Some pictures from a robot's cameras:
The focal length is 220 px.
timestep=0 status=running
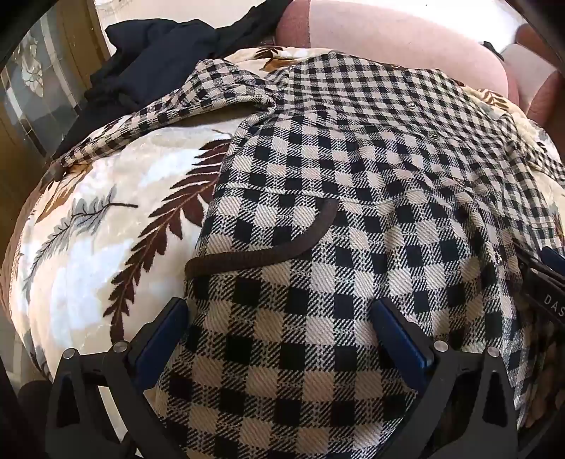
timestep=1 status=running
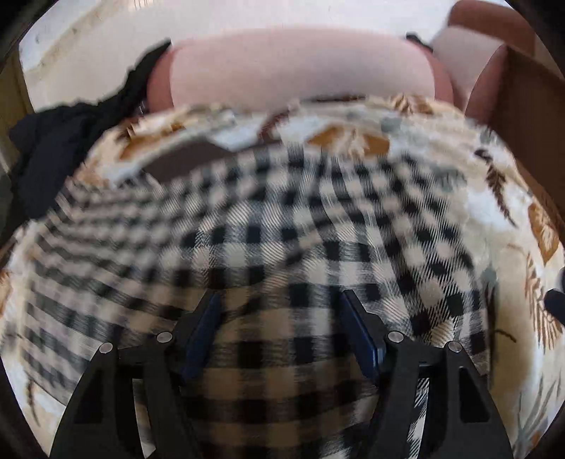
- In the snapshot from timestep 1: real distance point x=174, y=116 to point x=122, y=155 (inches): 5.6
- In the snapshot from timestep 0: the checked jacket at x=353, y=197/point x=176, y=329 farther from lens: checked jacket at x=353, y=197
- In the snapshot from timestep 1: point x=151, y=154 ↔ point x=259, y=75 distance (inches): 11.2
